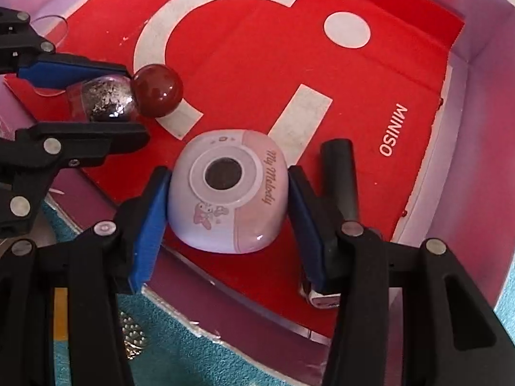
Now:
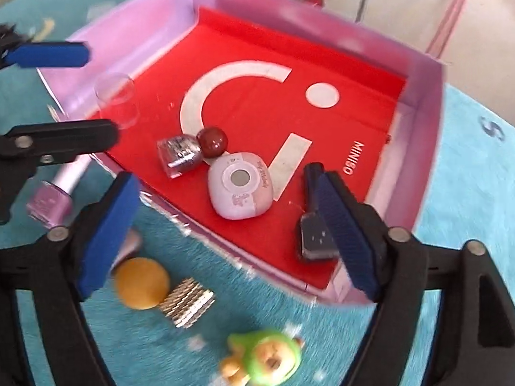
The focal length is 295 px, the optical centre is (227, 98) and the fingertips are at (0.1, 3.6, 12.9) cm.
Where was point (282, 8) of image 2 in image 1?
out of view
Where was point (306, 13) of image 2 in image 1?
out of view
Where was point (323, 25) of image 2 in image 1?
out of view
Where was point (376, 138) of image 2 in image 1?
[424, 100]
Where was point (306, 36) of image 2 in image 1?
out of view
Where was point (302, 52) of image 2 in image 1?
out of view
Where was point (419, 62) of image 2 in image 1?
out of view
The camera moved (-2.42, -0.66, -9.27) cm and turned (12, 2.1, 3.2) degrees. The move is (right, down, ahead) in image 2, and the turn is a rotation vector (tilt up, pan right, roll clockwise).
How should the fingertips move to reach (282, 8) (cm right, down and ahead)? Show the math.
In image 1: out of view, so can't triangulate
Estimated depth ~ 29.4 cm
Right of the camera ~ 5.8 cm
Down from the camera ~ -9.4 cm
Offset = (right, down, depth) - fingertips = (5.8, -9.4, 29.4) - (0.1, 3.6, 12.9) = (5.7, -13.0, 16.5) cm
If I closed now, would that point be between the fingertips? no
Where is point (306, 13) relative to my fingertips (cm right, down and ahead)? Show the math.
In image 1: out of view, so can't triangulate
Estimated depth ~ 28.1 cm
Right of the camera ~ 8.0 cm
Down from the camera ~ -8.6 cm
Offset = (right, down, depth) - fingertips = (8.0, -8.6, 28.1) - (0.1, 3.6, 12.9) = (7.9, -12.2, 15.2) cm
If I closed now, would that point be between the fingertips? no
